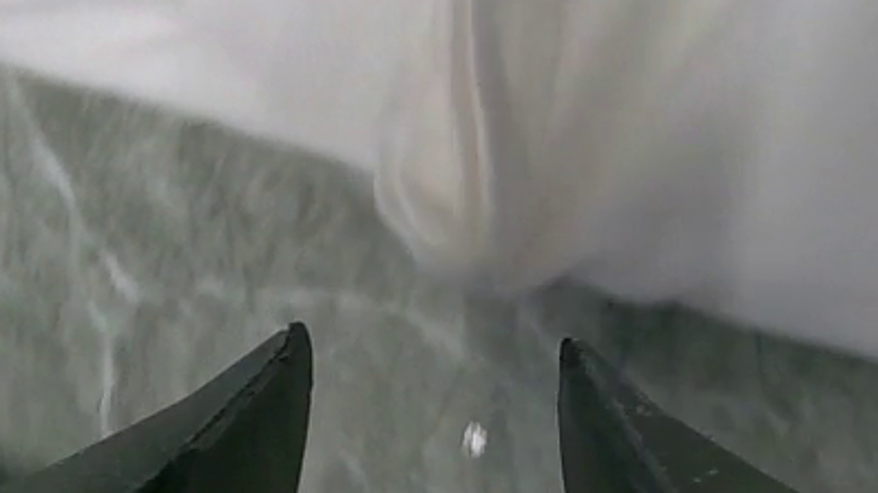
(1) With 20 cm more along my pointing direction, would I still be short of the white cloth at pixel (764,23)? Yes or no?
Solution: no
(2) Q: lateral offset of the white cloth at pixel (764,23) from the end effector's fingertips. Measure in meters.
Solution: right 0.07 m
